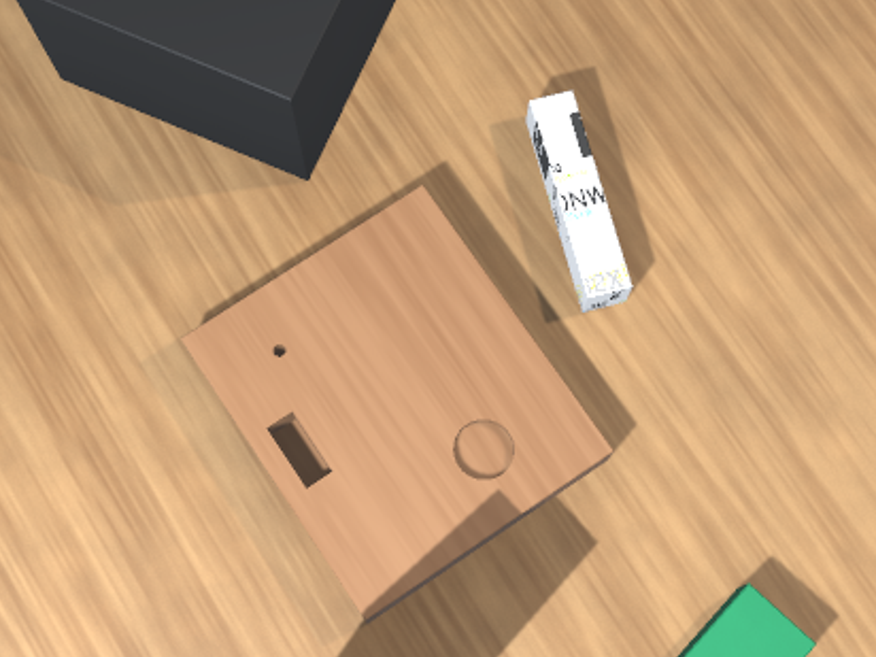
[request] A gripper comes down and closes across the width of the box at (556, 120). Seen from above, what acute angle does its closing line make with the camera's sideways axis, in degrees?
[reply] 16
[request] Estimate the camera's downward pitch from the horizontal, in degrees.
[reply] 75
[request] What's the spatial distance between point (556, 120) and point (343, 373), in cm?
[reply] 16.2
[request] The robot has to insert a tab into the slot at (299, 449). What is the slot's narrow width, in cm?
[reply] 1.4
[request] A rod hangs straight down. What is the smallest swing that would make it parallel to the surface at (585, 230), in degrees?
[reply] 90
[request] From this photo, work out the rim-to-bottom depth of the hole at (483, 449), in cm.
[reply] 0.5
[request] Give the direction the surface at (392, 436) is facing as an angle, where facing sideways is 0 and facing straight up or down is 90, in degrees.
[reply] 90
